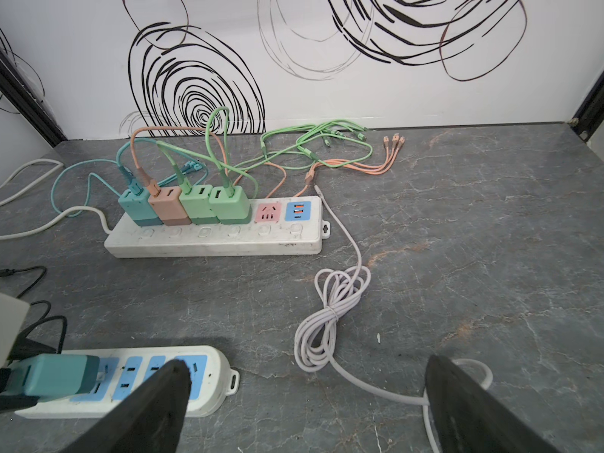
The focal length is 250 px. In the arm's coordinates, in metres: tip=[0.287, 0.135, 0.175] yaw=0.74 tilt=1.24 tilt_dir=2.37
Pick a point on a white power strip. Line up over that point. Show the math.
White power strip: pixel (127, 367)
Spot straight below the gripper: (337, 437)
Offset right in the picture ~ -0.194 m
Offset up in the picture ~ 0.046 m
Picture right, in the arm's axes = (cos(yaw), sin(yaw)) = (cos(0.74), sin(0.74)) = (0.738, 0.674)
Picture up, in the arm's axes = (-sin(yaw), cos(yaw)) = (-0.674, 0.738)
Move = offset right * picture right + offset up * picture up = -0.194 * (0.738, 0.674) + 0.046 * (-0.674, 0.738) = (-0.174, -0.097) m
Goal = tip + move = (0.287, 0.135) + (-0.174, -0.097) = (0.113, 0.038) m
Distance to move = sqrt((-0.174)**2 + (-0.097)**2) = 0.199 m
Lined up already (within 0.02 m)? 0.199 >= 0.02, so no
